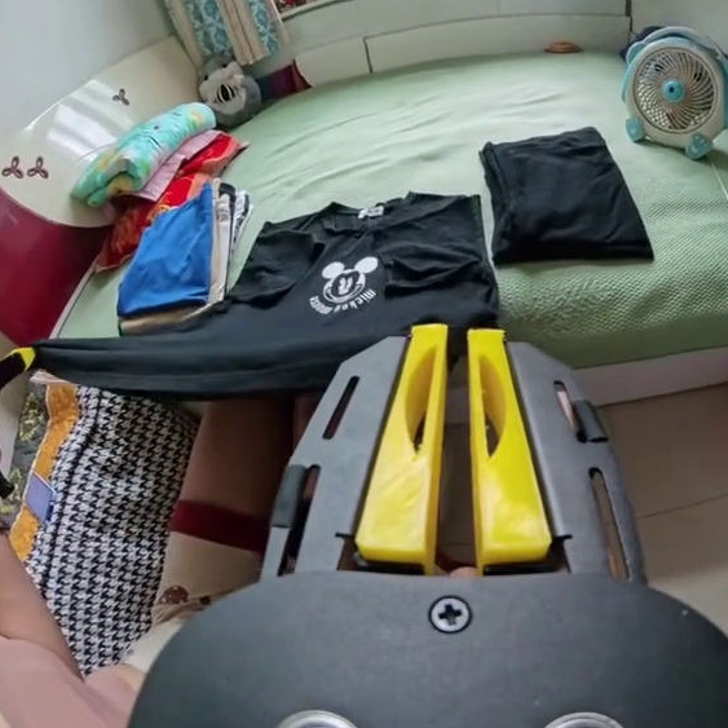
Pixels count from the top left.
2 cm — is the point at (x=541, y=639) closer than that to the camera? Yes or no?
No.
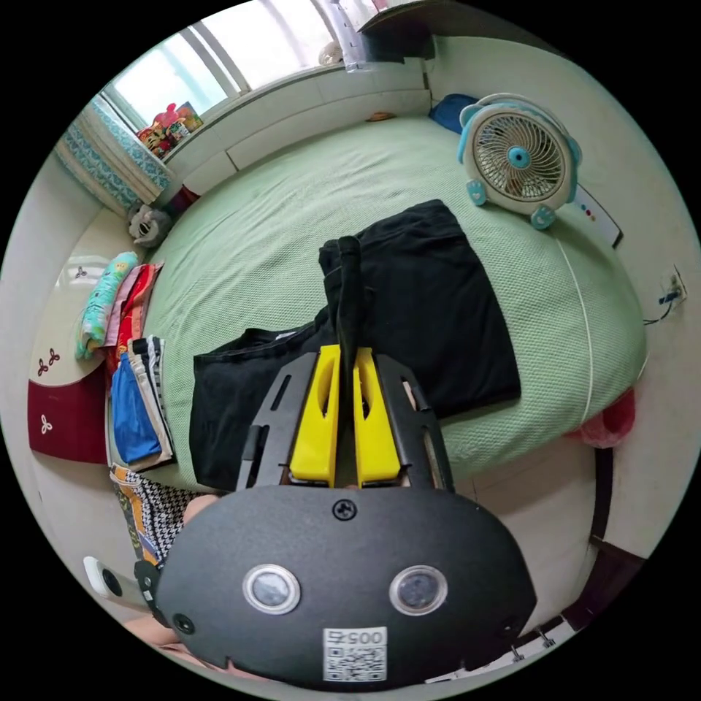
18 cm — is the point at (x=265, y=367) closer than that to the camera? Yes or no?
No.
